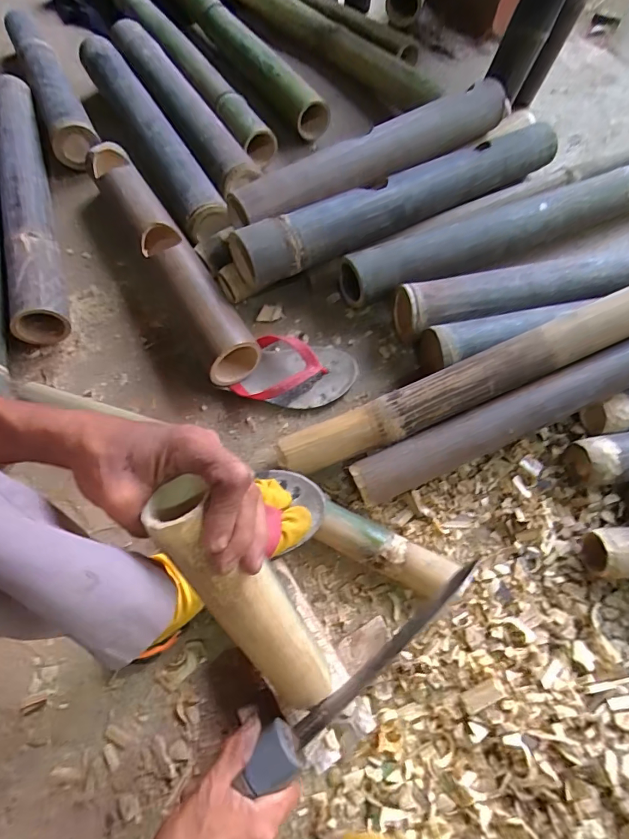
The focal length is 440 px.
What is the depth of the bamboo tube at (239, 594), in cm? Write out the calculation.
Edges: (158, 489), (324, 699)
Physical span ≈ 18.8 cm
Span in the image = sqrt((324 - 158)^2 + (699 - 489)^2) = 268 px
Distance from the camera = focal length * physical span / span in the image = 440 * 18.8 / 268 = 30.9 cm
